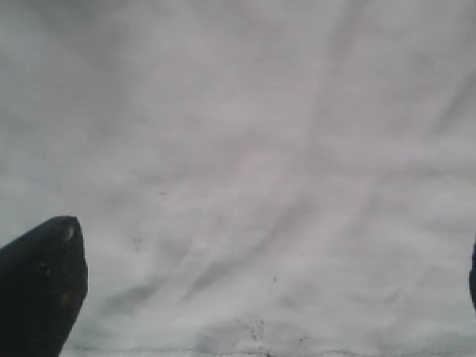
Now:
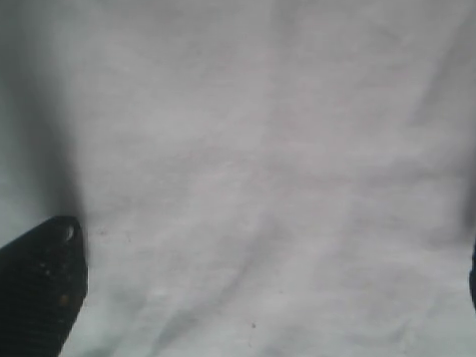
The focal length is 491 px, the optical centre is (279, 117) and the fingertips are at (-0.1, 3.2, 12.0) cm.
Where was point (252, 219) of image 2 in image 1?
[285, 194]
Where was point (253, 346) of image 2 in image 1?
[273, 295]
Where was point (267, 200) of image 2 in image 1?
[300, 180]
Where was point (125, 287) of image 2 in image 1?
[173, 239]
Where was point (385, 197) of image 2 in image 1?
[400, 188]
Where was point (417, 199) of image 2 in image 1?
[428, 192]
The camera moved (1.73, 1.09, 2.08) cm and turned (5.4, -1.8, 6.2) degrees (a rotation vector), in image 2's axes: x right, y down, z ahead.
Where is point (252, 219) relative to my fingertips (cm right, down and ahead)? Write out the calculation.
Same point in image 1: (285, 194)
Lens distortion: small
Corrected for the turn = (285, 194) rotated by (-5.4, 1.8, -6.2) degrees = (312, 240)
Parallax in x = 312 − 252 = 60 px
Pixels from centre = 312 − 279 = 33 px
Depth = (focal length × move right − pixels from centre × move ahead) ÷ parallax = (491 × 1.73 − 33 × 2.08) ÷ 60 = (849.43 − 68.64) ÷ 60 = 780.79 ÷ 60 = 13.0 cm
Right of the camera = (x − centre x) × depth ÷ focal length = (252 − 279) × 13.0 ÷ 491 = -0.7 cm
Down from the camera = (y − centre y) × depth ÷ focal length = (219 − 117) × 13.0 ÷ 491 = 2.7 cm
From the fingertips = (right, down, depth) − fingertips = (-0.7, 2.7, 13.0) − (-0.1, 3.2, 12.0) = (-0.6, -0.5, 1.0) cm
If I closed now, would that point be between the fingertips? maybe
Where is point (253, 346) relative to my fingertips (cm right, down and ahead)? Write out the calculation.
Same point in image 1: (273, 295)
Lens distortion: small
Corrected for the turn = (273, 295) rotated by (-5.4, 1.8, -6.2) degrees = (311, 348)
Parallax in x = 311 − 253 = 58 px
Pixels from centre = 311 − 279 = 32 px
Depth = (focal length × move right − pixels from centre × move ahead) ÷ parallax = (491 × 1.73 − 32 × 2.08) ÷ 58 = (849.43 − 66.56) ÷ 58 = 782.87 ÷ 58 = 13.5 cm
Right of the camera = (x − centre x) × depth ÷ focal length = (253 − 279) × 13.5 ÷ 491 = -0.7 cm
Down from the camera = (y − centre y) × depth ÷ focal length = (346 − 117) × 13.5 ÷ 491 = 6.3 cm
From the fingertips = (right, down, depth) − fingertips = (-0.7, 6.3, 13.5) − (-0.1, 3.2, 12.0) = (-0.6, 3.1, 1.5) cm
If I closed now, would that point be between the fingertips? no
